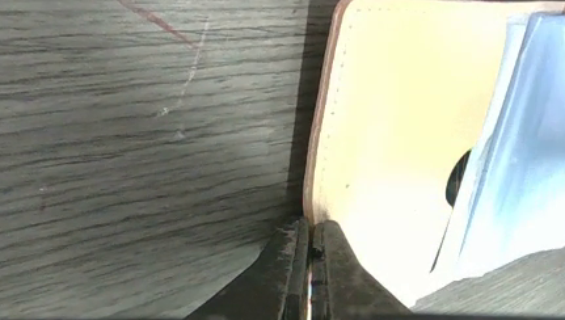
lens-to-spot at 290,287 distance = 95 millimetres.
lens-to-spot at 130,67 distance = 108 millimetres.
lens-to-spot at 163,190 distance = 123 millimetres.
lens-to-spot at 452,92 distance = 159 millimetres.
lens-to-spot at 169,256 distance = 131 millimetres.
lens-to-spot at 307,87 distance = 134 millimetres.
the spot at 257,106 z-depth = 128 millimetres.
